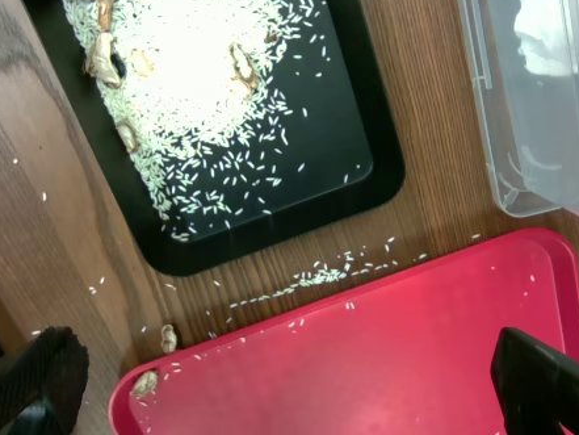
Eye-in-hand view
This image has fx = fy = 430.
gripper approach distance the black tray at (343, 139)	23.6 cm
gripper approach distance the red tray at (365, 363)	20.1 cm
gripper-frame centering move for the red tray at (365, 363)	6.7 cm right; 22.1 cm down
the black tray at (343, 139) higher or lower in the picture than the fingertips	higher
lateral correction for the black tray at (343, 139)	right
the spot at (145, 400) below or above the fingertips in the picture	below
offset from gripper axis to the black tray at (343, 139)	4.0 cm right; 2.9 cm down
